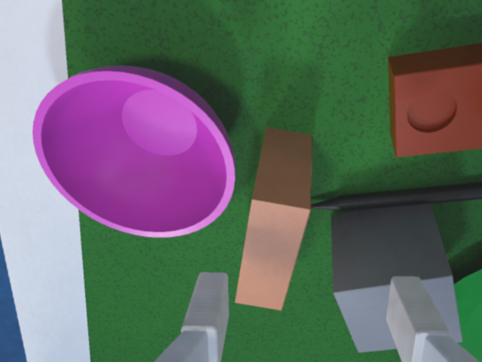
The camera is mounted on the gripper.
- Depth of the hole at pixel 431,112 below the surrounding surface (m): 0.004
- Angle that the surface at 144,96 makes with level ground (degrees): 0
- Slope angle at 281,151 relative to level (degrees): 90
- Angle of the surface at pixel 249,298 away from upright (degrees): 90
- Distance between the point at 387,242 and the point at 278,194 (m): 0.084
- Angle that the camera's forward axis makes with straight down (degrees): 39
